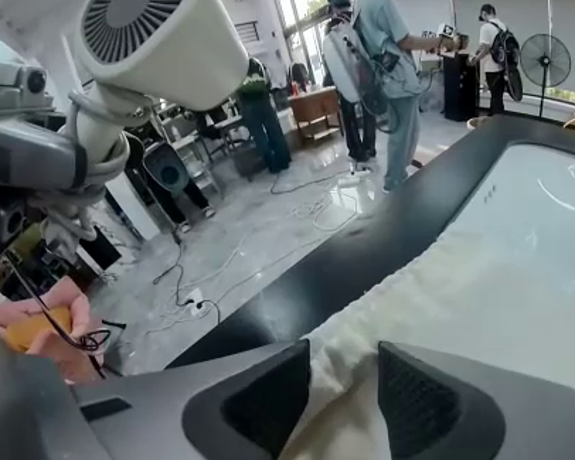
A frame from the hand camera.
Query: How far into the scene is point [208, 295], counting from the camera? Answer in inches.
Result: 58.3 in
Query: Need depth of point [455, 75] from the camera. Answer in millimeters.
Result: 2193 mm
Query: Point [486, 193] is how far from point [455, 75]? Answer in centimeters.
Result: 377.5 cm
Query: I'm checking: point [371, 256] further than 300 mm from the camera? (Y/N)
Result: N
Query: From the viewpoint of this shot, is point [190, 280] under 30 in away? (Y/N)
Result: N
